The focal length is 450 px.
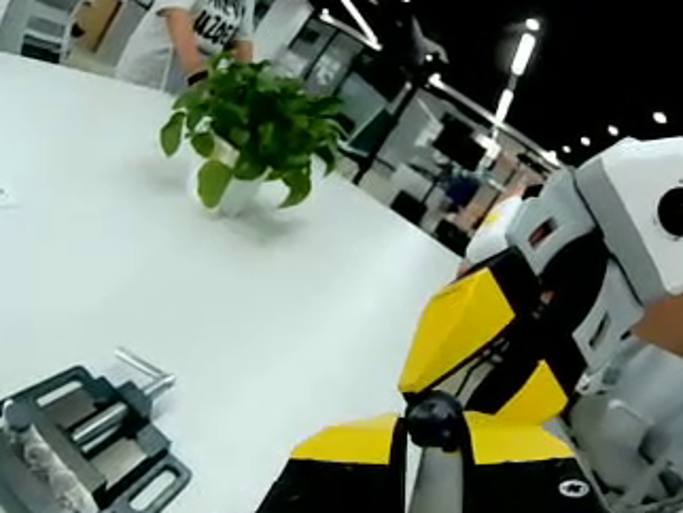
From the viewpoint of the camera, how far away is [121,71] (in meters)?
1.48

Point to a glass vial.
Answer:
[47, 461]

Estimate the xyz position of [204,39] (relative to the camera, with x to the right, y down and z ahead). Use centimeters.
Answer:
(-54.3, -78.9, 149.0)

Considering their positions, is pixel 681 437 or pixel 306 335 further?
pixel 681 437

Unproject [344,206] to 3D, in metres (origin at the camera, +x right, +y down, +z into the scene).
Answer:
(0.010, -0.167, 1.508)

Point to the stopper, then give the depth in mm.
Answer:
(435,422), 119 mm

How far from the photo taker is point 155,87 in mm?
1488

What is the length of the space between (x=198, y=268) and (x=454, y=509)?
45.6 cm

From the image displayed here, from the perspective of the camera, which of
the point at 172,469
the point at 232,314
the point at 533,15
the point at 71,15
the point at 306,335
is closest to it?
the point at 172,469

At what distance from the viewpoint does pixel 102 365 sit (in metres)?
0.37

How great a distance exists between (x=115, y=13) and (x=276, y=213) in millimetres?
3971

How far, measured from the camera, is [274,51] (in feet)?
17.83

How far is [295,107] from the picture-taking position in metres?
0.76

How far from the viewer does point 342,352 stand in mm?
653

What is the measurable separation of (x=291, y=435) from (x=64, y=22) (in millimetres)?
3117

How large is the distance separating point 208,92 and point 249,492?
26.04 inches

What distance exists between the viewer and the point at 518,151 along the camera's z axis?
5.35m

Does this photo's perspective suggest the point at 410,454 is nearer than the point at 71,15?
Yes

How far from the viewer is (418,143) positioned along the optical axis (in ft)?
18.71
